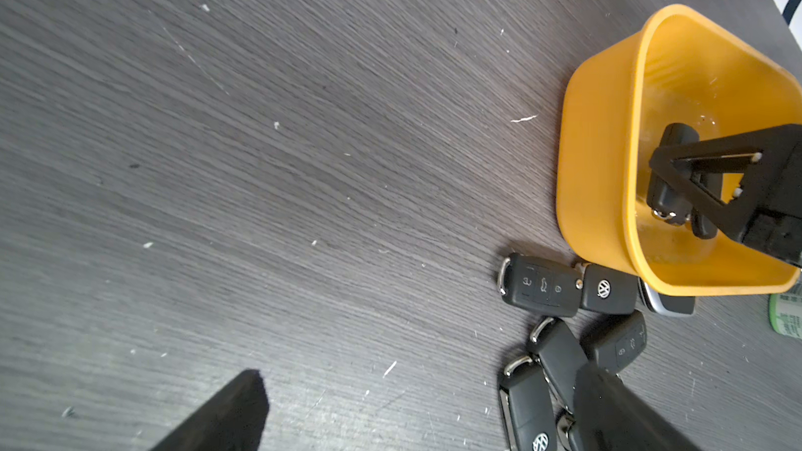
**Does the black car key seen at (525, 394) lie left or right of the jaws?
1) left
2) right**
2) right

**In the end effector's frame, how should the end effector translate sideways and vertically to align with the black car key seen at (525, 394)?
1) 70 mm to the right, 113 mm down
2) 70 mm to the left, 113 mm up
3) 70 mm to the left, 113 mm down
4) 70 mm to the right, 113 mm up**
1) 70 mm to the right, 113 mm down

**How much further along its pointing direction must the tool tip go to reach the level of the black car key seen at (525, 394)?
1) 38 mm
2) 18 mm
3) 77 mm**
3) 77 mm

